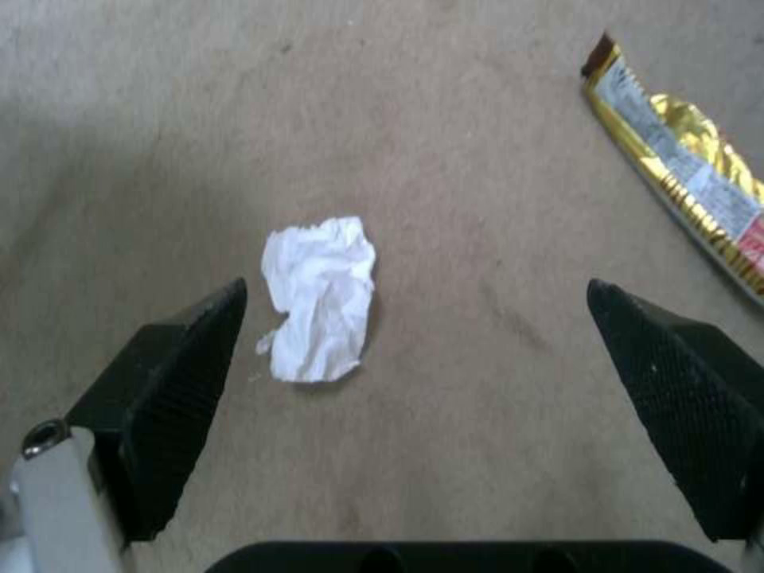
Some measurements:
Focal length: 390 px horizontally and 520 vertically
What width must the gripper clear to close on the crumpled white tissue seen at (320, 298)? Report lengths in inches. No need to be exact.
3 inches
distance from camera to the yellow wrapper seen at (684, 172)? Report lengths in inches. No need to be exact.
12 inches
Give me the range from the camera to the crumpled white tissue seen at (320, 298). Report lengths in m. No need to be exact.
0.26 meters
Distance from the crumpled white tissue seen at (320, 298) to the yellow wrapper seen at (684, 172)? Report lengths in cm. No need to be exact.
29 centimeters
